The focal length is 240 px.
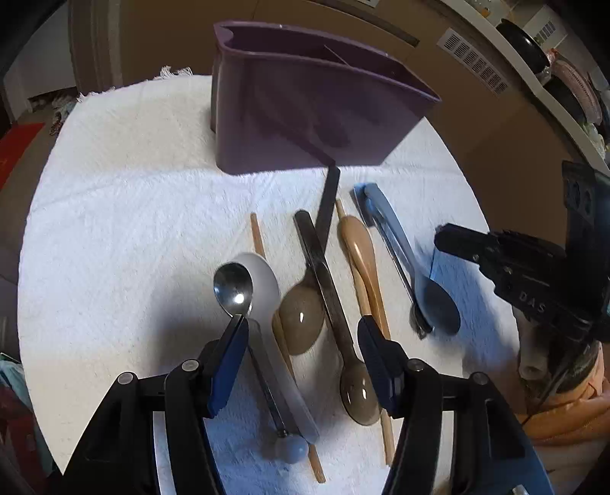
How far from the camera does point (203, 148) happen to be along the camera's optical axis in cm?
17.6

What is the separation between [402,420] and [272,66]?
26.3 centimetres

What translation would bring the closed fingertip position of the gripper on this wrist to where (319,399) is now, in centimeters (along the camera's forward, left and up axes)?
(0.9, -1.1, -6.1)

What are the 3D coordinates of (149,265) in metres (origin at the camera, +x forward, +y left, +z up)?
(0.133, 0.103, -0.004)

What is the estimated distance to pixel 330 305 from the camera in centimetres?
16.2

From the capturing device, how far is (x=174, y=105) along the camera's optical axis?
0.182 m

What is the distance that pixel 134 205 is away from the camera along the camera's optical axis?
0.460 ft

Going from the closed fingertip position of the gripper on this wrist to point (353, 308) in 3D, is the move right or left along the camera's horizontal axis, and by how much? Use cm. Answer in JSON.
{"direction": "right", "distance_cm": 3.8}

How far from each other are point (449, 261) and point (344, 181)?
0.148m

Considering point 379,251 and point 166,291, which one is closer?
point 166,291

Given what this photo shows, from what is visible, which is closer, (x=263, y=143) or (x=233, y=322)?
(x=233, y=322)

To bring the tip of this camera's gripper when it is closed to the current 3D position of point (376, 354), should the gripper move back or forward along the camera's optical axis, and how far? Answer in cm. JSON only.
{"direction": "back", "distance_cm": 4.4}

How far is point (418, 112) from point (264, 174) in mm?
148

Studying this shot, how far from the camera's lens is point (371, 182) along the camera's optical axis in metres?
0.220

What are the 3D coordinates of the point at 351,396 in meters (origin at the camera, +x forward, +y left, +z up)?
(0.137, -0.032, -0.093)

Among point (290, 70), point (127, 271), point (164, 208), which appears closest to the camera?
point (290, 70)

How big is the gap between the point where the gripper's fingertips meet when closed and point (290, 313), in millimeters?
25

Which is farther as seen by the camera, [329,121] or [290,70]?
[329,121]

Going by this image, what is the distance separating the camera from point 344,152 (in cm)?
19.6

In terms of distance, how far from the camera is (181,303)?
13.3cm

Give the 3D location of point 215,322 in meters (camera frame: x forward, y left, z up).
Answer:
(0.137, 0.055, -0.040)

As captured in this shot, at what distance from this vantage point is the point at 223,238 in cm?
15.7

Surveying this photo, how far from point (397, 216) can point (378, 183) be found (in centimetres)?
3.9

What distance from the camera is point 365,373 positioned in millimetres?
146

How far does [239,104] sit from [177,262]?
0.354 ft

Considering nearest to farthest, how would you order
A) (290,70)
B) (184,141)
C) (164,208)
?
(290,70), (164,208), (184,141)

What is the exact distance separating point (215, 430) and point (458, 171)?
1.522 feet
